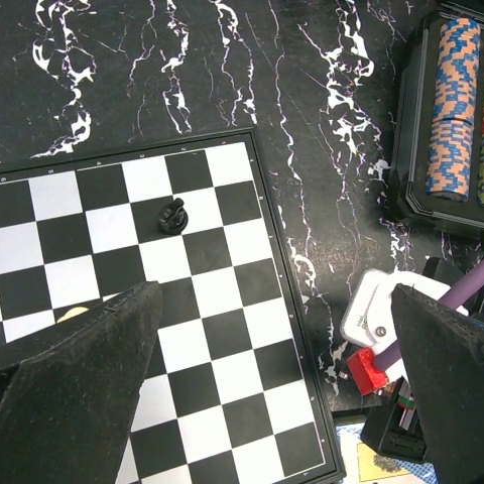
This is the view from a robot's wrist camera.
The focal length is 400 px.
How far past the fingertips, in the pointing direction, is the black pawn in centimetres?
12.8
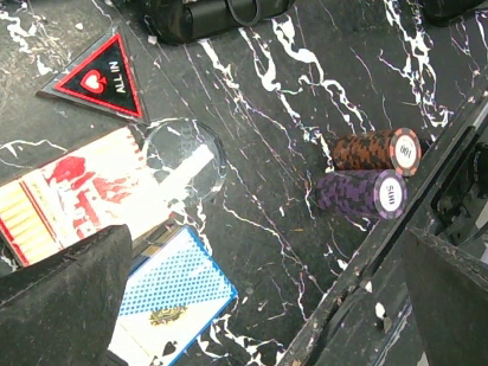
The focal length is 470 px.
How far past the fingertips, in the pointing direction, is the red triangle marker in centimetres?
15.4
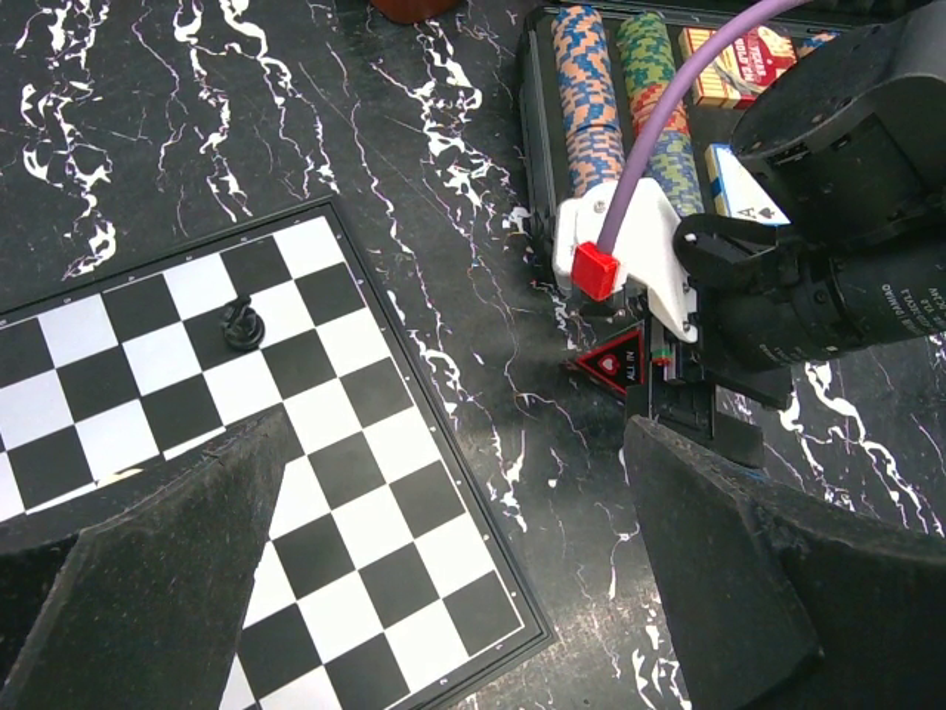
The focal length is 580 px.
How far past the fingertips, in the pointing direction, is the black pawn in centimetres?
14.6
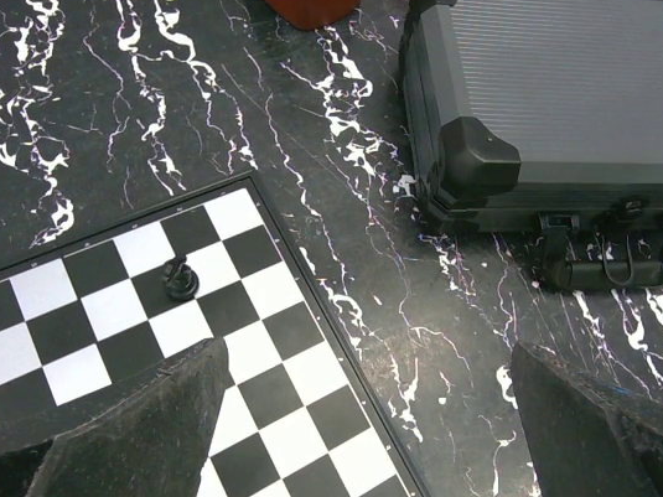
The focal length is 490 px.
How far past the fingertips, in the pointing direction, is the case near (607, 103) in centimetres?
27.8
